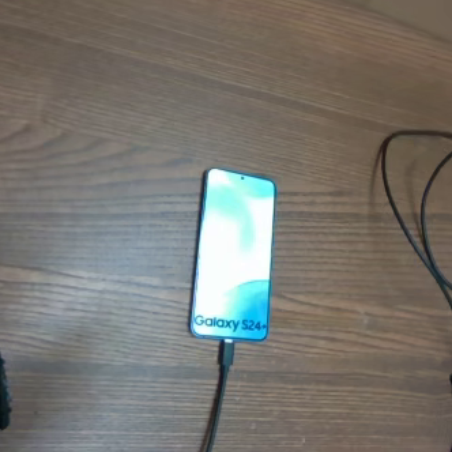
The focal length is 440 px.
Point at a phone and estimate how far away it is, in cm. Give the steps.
Position in the image: (237, 217)
Opposite edges: (228, 337), (239, 173)
Size in the image = sqrt((239 - 228)**2 + (337 - 173)**2) = 164 px
Actual size ~ 15.6 cm
Depth = focal length * actual size / size in the image = 440 * 15.6 / 164 = 41.9 cm
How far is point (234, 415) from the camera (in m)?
0.393
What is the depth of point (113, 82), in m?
0.420
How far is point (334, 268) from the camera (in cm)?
46.7
